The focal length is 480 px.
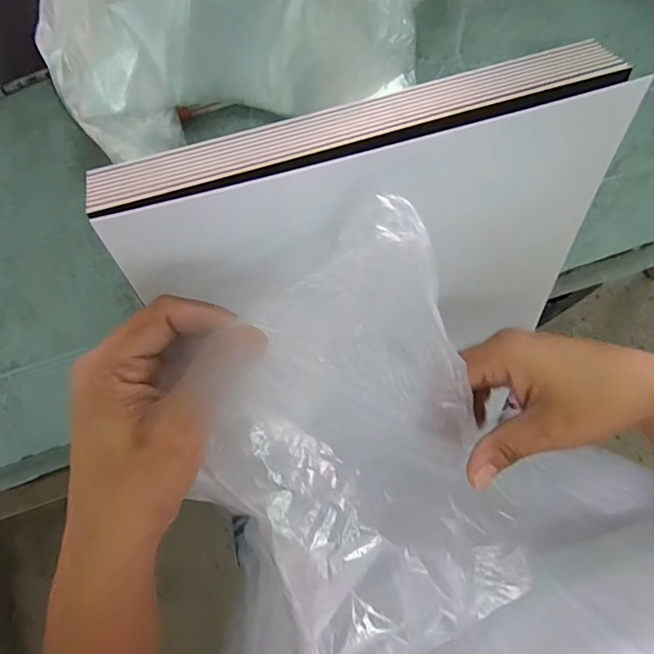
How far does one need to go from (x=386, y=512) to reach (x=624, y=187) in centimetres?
34.4

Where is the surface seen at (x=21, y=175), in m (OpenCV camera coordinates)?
(-0.271, -0.135, 0.411)

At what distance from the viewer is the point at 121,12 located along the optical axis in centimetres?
32.4

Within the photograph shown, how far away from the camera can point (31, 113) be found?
424mm

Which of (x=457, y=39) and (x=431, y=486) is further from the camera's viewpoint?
(x=457, y=39)

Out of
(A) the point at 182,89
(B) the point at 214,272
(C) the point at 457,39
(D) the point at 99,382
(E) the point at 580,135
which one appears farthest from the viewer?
(C) the point at 457,39

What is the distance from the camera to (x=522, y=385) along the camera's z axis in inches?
9.98

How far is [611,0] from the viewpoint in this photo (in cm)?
44.1

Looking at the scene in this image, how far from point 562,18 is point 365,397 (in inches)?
17.42

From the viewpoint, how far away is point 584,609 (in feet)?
0.727

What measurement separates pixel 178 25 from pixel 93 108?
0.297 feet

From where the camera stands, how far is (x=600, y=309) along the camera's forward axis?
124.9 cm

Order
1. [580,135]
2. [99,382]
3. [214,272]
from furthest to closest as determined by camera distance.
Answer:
[580,135] → [214,272] → [99,382]

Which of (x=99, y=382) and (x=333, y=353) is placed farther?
(x=333, y=353)

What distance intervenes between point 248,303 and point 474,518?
0.529 feet

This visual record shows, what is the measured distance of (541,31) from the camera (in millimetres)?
439

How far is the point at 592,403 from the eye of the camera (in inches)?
9.71

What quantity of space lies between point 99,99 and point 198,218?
0.218 metres

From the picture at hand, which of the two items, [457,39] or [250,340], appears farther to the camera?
[457,39]

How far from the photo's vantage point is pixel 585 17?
436 millimetres

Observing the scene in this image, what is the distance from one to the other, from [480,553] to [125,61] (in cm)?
39.5

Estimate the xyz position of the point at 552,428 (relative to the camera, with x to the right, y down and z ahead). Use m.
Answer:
(0.113, 0.050, 0.248)

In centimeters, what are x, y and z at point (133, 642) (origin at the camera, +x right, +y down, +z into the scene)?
(-9.3, 14.9, 24.1)
